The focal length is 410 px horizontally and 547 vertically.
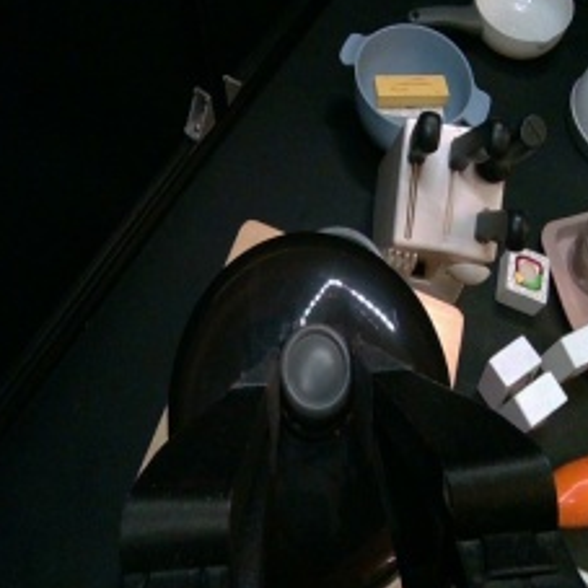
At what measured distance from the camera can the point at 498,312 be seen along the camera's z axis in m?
0.35

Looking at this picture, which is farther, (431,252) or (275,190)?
(275,190)

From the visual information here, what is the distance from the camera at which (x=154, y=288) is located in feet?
1.21

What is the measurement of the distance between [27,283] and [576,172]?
50.9 cm

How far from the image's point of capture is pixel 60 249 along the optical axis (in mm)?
336

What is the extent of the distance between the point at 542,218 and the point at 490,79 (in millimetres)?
144

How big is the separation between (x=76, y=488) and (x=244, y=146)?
0.28 meters

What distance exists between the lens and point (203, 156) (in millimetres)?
415

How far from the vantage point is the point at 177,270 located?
14.75 inches

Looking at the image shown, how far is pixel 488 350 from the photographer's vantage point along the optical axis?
1.111 ft

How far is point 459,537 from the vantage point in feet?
0.23

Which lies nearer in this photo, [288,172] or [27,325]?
[27,325]

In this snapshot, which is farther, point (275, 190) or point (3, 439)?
point (275, 190)

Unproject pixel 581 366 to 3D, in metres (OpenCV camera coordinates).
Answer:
(0.217, 0.041, 0.295)

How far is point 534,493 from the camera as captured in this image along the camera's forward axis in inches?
2.74

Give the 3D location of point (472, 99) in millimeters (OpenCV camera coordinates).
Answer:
(168, -137, 375)

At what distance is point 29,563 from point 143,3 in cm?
32.4
